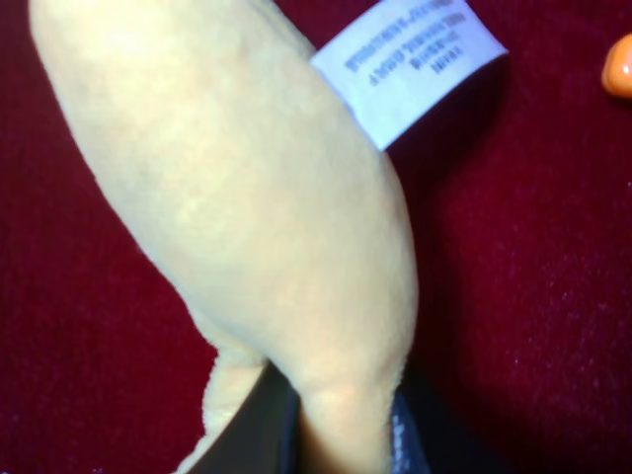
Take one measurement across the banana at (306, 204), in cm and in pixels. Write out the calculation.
Real size ≈ 4.2 cm
Edges: (149, 256), (396, 175)
Size in pixels = √((396 − 149)² + (256 − 175)²) = 260 px
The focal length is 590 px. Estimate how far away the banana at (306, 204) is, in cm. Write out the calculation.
Distance = focal length × real size / size in pixels = 590 × 4.2 / 260 = 9.5 cm
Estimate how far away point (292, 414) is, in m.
0.095
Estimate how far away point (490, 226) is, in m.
0.127
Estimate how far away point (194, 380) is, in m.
0.137
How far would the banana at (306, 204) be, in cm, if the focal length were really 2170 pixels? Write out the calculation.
Distance = focal length × real size / size in pixels = 2170 × 4.2 / 260 = 35.1 cm
